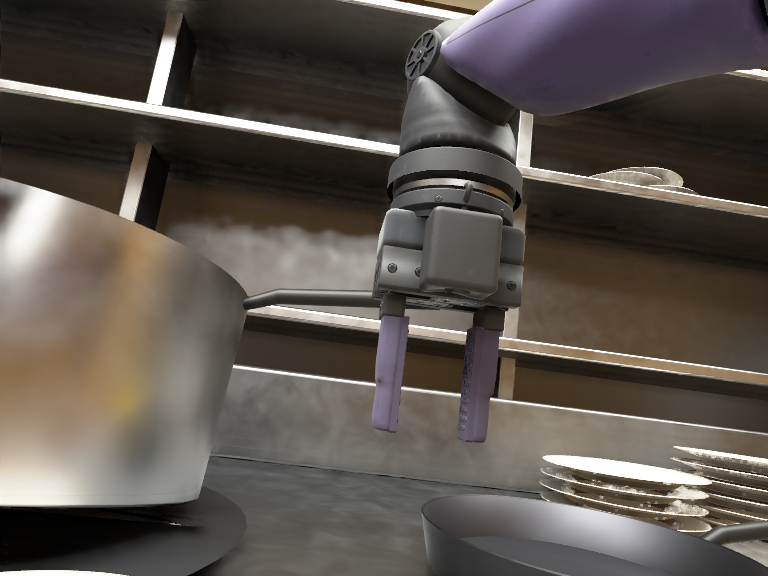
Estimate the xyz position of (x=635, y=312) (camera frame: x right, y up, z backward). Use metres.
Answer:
(0.756, -0.074, -1.517)

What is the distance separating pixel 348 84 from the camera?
4.993 feet

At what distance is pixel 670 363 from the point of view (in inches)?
43.57

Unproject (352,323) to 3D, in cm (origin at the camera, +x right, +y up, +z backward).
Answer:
(-6.6, -7.4, -105.0)

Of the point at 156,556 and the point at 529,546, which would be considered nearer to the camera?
the point at 156,556

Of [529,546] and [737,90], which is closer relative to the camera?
[529,546]

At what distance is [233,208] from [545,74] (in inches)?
52.94

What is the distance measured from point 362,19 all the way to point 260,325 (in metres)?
0.792

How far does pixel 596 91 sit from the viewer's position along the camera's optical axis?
0.202 meters

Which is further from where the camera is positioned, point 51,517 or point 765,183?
point 765,183

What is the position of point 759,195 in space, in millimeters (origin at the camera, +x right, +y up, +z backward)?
(1219, 300, -1638)

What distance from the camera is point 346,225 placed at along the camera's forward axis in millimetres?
1474

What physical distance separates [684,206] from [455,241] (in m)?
1.208

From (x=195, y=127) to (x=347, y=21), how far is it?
0.472 m

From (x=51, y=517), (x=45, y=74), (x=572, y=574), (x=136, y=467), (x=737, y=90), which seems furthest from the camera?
(x=45, y=74)

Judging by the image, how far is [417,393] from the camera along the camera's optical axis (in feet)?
3.370

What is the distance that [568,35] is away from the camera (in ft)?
0.621

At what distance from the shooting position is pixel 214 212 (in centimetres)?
144.0

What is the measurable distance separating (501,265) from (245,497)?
0.586 metres

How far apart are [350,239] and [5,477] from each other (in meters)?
1.171

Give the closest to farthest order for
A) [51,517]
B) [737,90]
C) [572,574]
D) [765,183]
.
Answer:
[51,517]
[572,574]
[737,90]
[765,183]

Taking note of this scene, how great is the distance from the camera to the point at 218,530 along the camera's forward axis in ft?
1.627

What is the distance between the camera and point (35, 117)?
3.840 feet
